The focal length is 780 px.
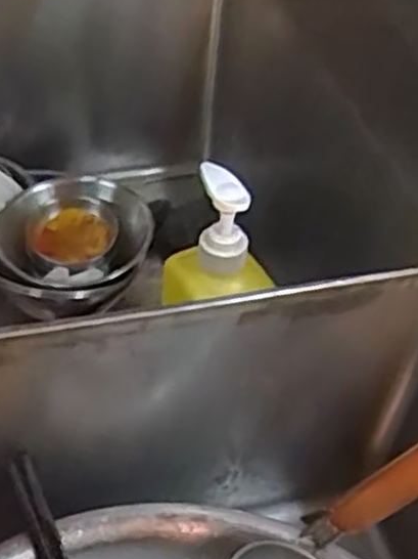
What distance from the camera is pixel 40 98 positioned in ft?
3.264

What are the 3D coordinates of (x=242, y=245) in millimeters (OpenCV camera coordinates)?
(24, -22, 571)

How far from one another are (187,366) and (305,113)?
48.0cm

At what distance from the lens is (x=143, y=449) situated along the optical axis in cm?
58.3

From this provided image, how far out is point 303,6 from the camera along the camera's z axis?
95.5 cm

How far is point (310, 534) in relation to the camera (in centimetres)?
51.2

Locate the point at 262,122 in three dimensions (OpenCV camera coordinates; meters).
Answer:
(0.062, -0.182, 0.968)

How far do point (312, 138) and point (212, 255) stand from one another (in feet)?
1.338

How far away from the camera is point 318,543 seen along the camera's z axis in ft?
1.680

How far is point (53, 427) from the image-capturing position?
537 millimetres

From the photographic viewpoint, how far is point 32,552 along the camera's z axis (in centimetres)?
50.0

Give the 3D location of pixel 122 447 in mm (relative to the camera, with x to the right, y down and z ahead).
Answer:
(-66, 128, 574)

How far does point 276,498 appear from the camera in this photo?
672 mm

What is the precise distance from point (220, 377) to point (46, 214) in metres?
0.312

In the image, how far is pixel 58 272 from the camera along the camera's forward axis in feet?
2.378

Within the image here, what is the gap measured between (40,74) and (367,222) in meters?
0.434
